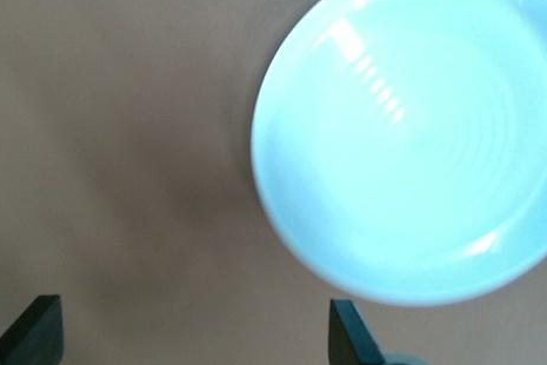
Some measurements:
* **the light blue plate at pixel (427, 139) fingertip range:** 6 inches
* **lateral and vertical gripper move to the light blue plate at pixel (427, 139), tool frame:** 5 inches to the right, 2 inches up
